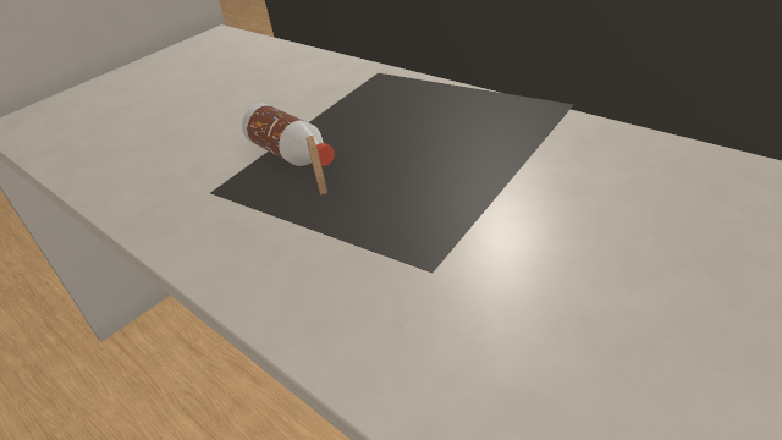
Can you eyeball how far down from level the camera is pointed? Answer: About 37°.
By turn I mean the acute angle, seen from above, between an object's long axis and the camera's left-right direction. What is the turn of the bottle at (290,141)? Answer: About 46°.
